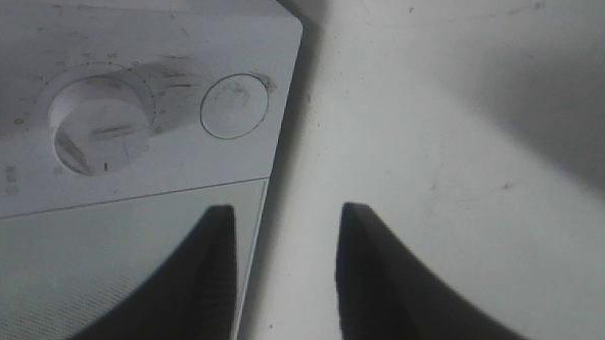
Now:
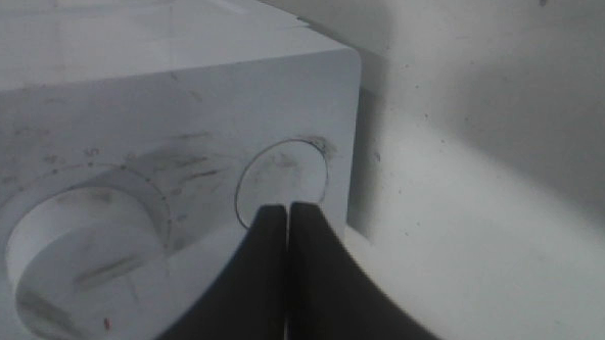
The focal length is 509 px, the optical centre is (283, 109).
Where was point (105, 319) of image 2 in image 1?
[105, 163]
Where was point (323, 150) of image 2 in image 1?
[267, 85]
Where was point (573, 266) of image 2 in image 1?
[400, 177]
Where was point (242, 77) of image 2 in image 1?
[217, 25]
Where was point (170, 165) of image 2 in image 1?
[160, 75]
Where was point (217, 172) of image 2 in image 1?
[191, 85]
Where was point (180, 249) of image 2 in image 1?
[158, 133]
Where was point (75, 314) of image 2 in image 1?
[88, 154]
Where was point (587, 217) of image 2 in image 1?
[411, 147]
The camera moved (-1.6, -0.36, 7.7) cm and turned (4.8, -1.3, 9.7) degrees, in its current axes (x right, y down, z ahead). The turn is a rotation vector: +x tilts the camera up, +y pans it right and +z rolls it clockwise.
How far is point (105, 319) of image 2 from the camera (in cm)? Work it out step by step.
Same point in image 1: (105, 163)
Lens distortion: small
Corrected for the turn = (105, 163) rotated by (-4.8, 1.3, -9.7) degrees = (131, 234)
Disparity in y = 234 − 319 = -85 px
Pixels from centre = 234 − 109 = 125 px
Depth = (focal length × move down − pixels from centre × move ahead) / disparity = (509 × (-0.36) − 125 × 7.7) / (-85) = (-183.24 − 962.5) / (-85) = -1145.74 / (-85) = 13.5 cm
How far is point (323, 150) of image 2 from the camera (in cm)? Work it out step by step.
Same point in image 1: (267, 85)
Lens distortion: small
Corrected for the turn = (267, 85) rotated by (-4.8, 1.3, -9.7) degrees = (278, 130)
Disparity in x = 278 − 323 = -45 px
Pixels from centre = 278 − 283 = -5 px
Depth = (focal length × move right − pixels from centre × move ahead) / disparity = (509 × (-1.6) − (-5) × 7.7) / (-45) = (-814.4 − (-38.5)) / (-45) = -775.9 / (-45) = 17.2 cm
